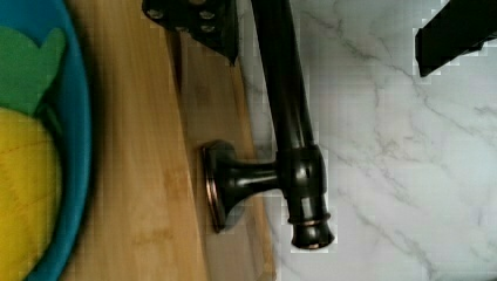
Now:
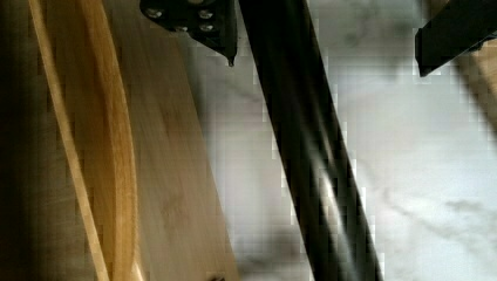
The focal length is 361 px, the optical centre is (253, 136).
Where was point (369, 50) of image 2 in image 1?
out of view
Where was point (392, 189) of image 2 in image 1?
[432, 96]
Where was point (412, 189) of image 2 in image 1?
[447, 96]
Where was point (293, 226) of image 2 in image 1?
[353, 121]
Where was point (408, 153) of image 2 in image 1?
[447, 70]
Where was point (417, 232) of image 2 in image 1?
[448, 129]
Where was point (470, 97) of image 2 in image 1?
out of view
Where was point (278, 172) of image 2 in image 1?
[345, 82]
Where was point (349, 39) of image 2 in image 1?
out of view
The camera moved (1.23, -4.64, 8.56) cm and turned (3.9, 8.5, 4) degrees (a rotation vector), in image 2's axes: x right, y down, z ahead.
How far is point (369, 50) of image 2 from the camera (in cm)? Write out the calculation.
Same point in image 1: out of view, so can't triangulate
Depth by eye ≈ 19.7 cm
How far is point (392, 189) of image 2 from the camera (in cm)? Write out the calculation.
Same point in image 1: (432, 96)
Lens distortion: small
With the camera's turn undone = (432, 96) rotated by (-3.9, -8.5, -4) degrees = (366, 113)
Disparity in y = 113 − 189 = -76 px
Pixels from centre = 113 − 136 = -23 px
Depth = (focal length × move down − pixels from centre × move ahead) / disparity = (361 × (-4.64) − (-23) × 8.56) / (-76) = (-1675.04 − (-196.88)) / (-76) = -1478.16 / (-76) = 19.4 cm
